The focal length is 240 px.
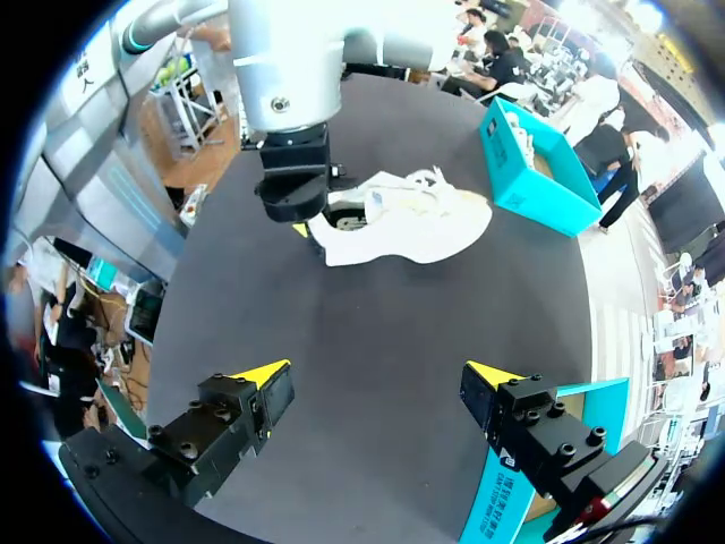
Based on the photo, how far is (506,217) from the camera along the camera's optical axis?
0.50m

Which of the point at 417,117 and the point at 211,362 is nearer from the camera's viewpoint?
the point at 211,362

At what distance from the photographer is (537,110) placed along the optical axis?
2.23 m

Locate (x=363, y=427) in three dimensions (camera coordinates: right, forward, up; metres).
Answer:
(-0.023, 0.311, -0.226)

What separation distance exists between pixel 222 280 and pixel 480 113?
0.97 m

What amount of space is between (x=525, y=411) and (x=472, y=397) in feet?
0.12

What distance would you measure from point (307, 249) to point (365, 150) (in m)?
0.29

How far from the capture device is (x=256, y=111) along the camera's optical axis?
144 mm

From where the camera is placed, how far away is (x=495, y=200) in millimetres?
500

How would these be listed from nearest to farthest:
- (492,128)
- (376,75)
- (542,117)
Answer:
(492,128), (376,75), (542,117)

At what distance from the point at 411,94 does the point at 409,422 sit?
36.97 inches

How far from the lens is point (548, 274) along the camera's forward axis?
460mm

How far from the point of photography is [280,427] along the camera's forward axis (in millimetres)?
291

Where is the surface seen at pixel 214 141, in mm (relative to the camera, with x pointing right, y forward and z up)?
(-1392, 1418, 1170)

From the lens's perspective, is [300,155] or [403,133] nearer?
[300,155]

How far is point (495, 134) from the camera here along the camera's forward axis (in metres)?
0.51

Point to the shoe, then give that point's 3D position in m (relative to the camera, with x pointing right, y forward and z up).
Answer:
[419, 221], at (0.056, 0.315, 0.078)

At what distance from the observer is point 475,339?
38.4 cm
